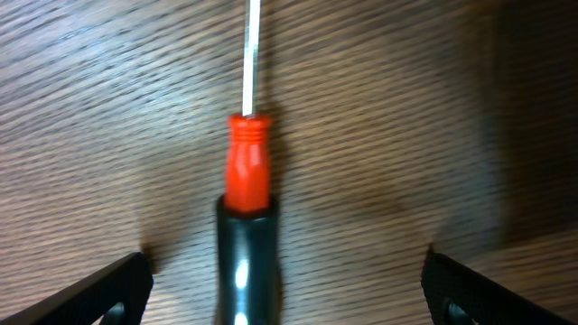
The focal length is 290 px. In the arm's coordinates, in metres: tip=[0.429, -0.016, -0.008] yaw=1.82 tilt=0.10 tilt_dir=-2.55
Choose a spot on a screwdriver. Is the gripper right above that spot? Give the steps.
Screwdriver: at (247, 207)
Where the gripper would land: (286, 260)
Gap right in the image ≈ -0.010 m
Gap up in the image ≈ 0.028 m
Image right, in the arm's axes = (cos(yaw), sin(yaw)) = (cos(1.82), sin(1.82)) = (-0.247, 0.969)
Image up, in the arm's axes = (-sin(yaw), cos(yaw)) = (-0.969, -0.247)
Move = gap right × image right + gap up × image up = -0.010 × (-0.247, 0.969) + 0.028 × (-0.969, -0.247) = (-0.025, -0.017) m
New position = tip + move = (0.429, -0.016) + (-0.025, -0.017) = (0.404, -0.033) m
Length of the move = √((-0.025)² + (-0.017)²) = 0.030 m
Lined up (within 0.02 m)? 0.030 ≥ 0.02, so no
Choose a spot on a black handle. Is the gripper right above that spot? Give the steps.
Black handle: at (246, 231)
Where the gripper would land: (286, 260)
Gap right in the image ≈ -0.010 m
Gap up in the image ≈ 0.022 m
Image right, in the arm's axes = (cos(yaw), sin(yaw)) = (cos(1.82), sin(1.82)) = (-0.247, 0.969)
Image up, in the arm's axes = (-sin(yaw), cos(yaw)) = (-0.969, -0.247)
Move = gap right × image right + gap up × image up = -0.010 × (-0.247, 0.969) + 0.022 × (-0.969, -0.247) = (-0.019, -0.015) m
New position = tip + move = (0.429, -0.016) + (-0.019, -0.015) = (0.410, -0.031) m
Length of the move = √((-0.019)² + (-0.015)²) = 0.024 m
Lined up (within 0.02 m)? 0.024 ≥ 0.02, so no
